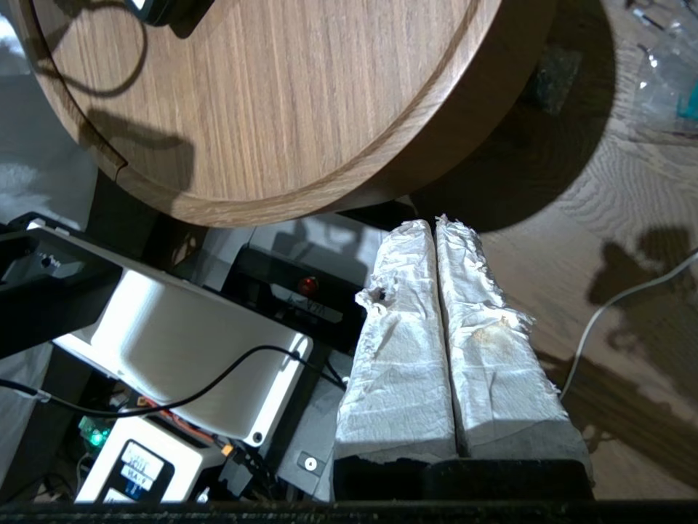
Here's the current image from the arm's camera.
* **nearer the camera, pixel 195,63 or pixel 382,68:** pixel 382,68
* **nearer the camera, pixel 257,54 or pixel 246,471:** pixel 257,54
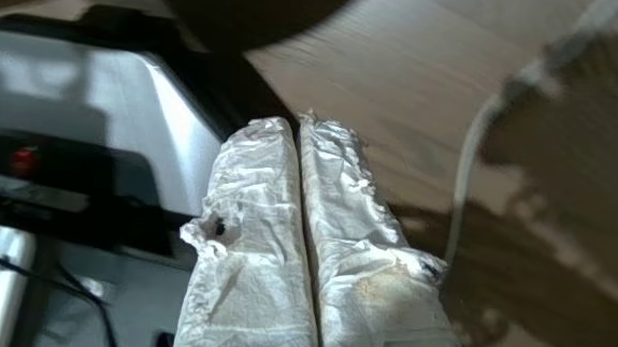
* **nearer the camera, pixel 518,312 or pixel 37,61:** pixel 37,61
* **nearer the camera, pixel 587,28 or pixel 155,101:** pixel 155,101
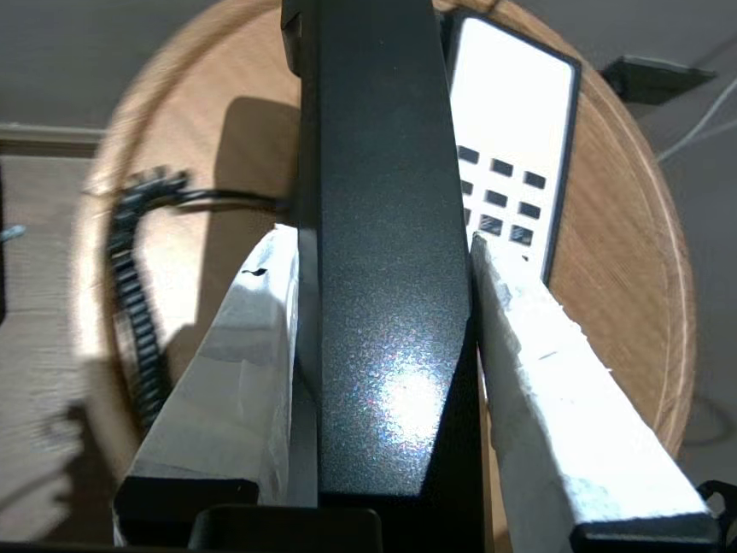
* **nearer the camera, pixel 406,405 or pixel 417,16:** pixel 406,405
* **nearer the camera, pixel 407,482 or pixel 172,373:** pixel 407,482
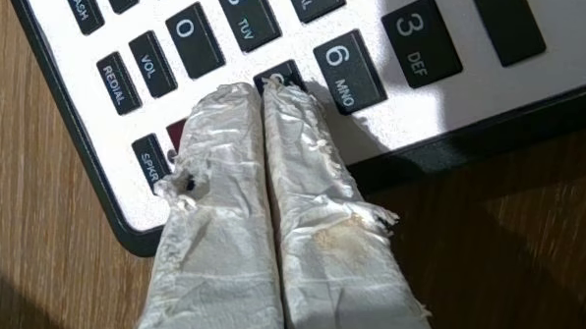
* **nearer the camera, pixel 132,262 or pixel 126,202:** pixel 126,202
* **nearer the camera, pixel 136,75 or pixel 315,311:** pixel 315,311
